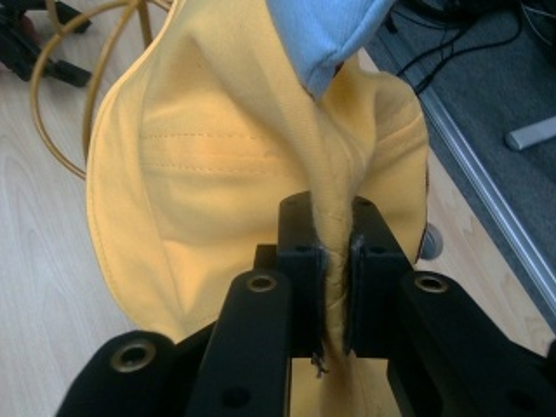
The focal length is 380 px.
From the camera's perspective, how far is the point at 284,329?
0.060 metres

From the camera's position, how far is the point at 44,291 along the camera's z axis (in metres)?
0.362

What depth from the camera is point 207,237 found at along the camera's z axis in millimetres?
141

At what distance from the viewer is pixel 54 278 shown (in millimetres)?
367

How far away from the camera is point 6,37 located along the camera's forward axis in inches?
14.69

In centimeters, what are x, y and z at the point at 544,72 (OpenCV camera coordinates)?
(109.1, -55.8, 150.6)

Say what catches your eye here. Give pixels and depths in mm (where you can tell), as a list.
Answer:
- wire stand (61,82)
- hat (205,164): 131 mm

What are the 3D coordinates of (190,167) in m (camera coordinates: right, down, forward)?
(-0.031, -0.014, 0.135)

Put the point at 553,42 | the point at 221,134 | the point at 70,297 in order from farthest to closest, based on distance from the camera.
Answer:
the point at 553,42
the point at 70,297
the point at 221,134

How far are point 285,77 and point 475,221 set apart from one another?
459mm

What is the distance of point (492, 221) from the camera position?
3.948 ft

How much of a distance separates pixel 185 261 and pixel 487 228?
49.56 inches

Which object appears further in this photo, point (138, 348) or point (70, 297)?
point (70, 297)

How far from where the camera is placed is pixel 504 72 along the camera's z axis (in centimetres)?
146.7

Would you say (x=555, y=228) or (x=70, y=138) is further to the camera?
(x=555, y=228)

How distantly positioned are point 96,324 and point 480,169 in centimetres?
127.8

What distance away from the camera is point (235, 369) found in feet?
0.172

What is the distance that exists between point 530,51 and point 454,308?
1.918 metres
